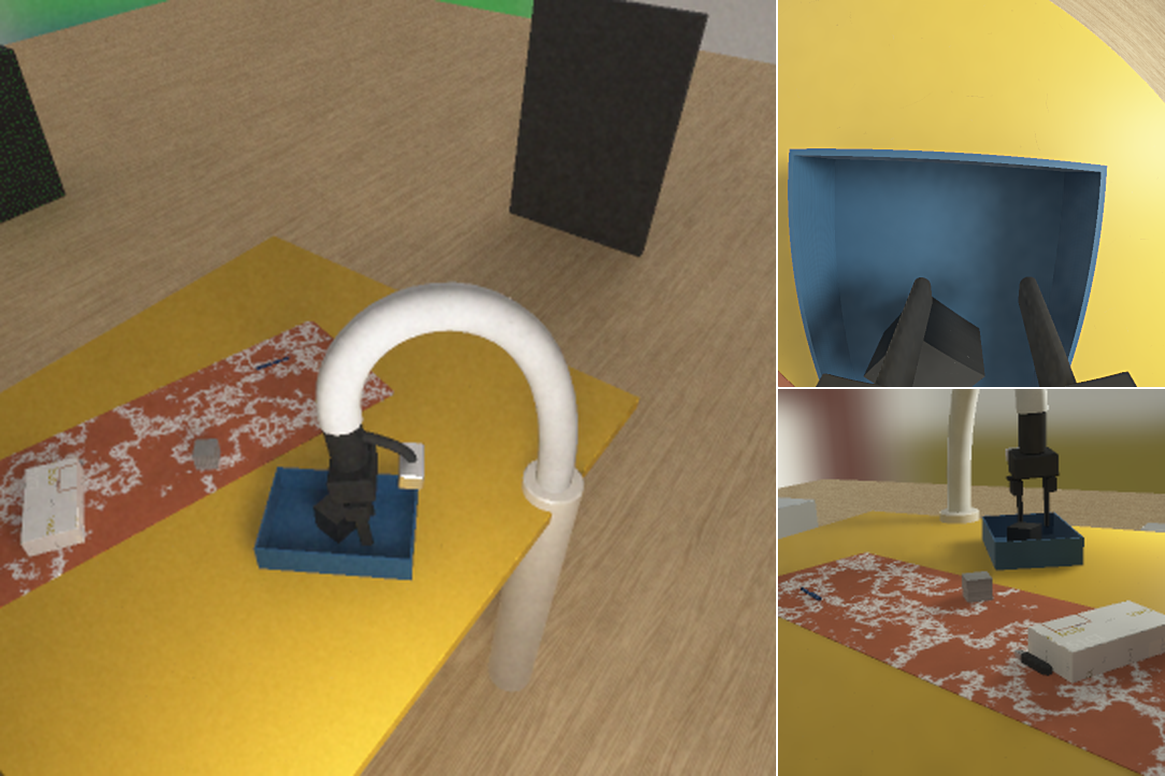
1. how far away is the block at column 940, row 351 from the camera in this shot
Measure in centimeters. Use a full sentence.
The block at column 940, row 351 appears at a camera distance of 11cm.
2. Range to the tray at column 944, row 241 (centimeters)? Use a full sentence.
The tray at column 944, row 241 sits 15cm from the camera.
3. What's the depth to pixel column 850, row 349 (centimeters)? Use a full sentence.
The distance from the camera to pixel column 850, row 349 comes out to 15cm.
4. What is the depth value of pixel column 849, row 359 (centimeters)? Use a full sentence.
Measured from the camera, pixel column 849, row 359 is 15cm away.
5. How far is pixel column 910, row 184 from where the picture was taken (centimeters)? Use a full sentence.
Pixel column 910, row 184 is at a depth of 14cm.
